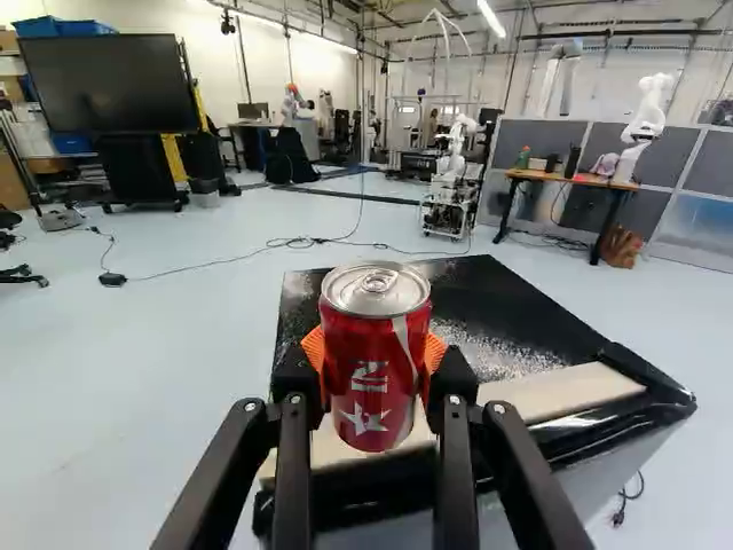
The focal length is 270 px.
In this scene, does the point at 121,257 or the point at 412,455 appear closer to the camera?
the point at 412,455

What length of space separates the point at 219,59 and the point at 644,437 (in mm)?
7560

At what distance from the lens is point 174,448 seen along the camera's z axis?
0.98 metres

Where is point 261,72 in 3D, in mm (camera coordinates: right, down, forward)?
(-2531, -4727, 5945)

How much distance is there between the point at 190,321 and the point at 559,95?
4274 mm

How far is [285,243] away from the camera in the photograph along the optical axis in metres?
2.73

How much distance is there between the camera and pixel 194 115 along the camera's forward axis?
2.88m

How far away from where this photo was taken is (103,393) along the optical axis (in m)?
1.17

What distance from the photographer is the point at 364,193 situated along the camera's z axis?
15.532ft

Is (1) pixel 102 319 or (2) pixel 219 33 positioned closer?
(1) pixel 102 319

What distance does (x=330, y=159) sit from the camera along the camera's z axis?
7947mm

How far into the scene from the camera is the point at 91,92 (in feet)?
8.62

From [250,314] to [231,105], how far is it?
6215mm

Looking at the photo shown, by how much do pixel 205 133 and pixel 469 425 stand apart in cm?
492.2

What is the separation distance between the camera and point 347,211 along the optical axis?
12.540 ft

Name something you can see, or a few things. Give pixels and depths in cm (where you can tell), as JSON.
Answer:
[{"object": "large screen", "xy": [108, 81], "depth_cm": 262.3}, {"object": "wooden-topped table", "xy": [567, 177], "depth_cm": 247.5}, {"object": "upright red drink can", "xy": [370, 384]}]

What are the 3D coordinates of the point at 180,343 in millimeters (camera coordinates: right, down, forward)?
(-1054, 298, 1466)

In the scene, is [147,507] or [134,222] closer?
[147,507]
